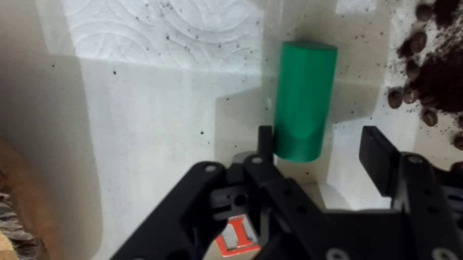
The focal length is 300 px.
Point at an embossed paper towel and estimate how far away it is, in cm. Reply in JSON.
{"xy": [162, 37], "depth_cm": 16.0}
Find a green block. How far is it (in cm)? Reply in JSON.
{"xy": [305, 97], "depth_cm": 14.3}
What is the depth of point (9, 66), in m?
0.163
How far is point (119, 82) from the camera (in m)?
0.168
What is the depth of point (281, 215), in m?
0.088
